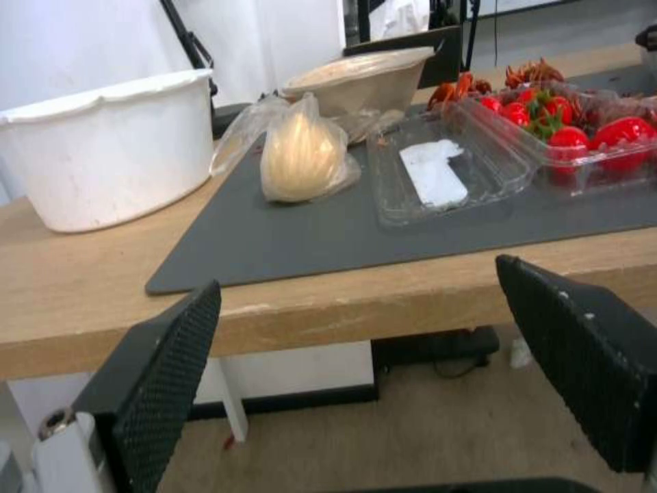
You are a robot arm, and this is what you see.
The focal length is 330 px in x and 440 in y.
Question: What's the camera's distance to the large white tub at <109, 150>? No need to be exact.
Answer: 0.31 m

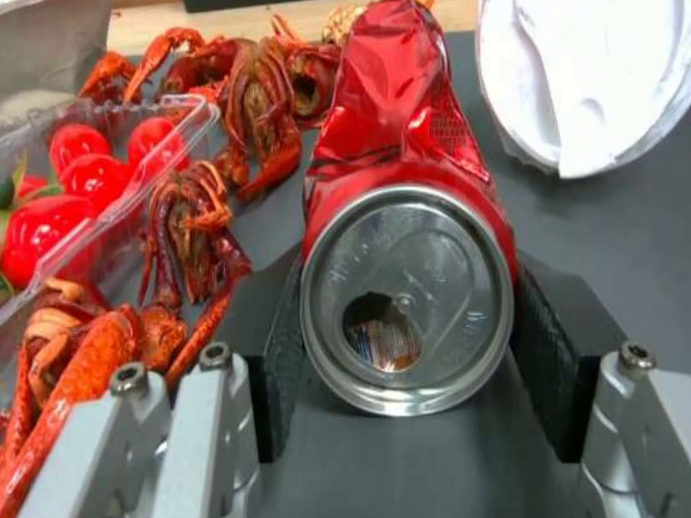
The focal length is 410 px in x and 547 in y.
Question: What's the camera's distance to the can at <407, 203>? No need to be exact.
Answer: 0.10 m

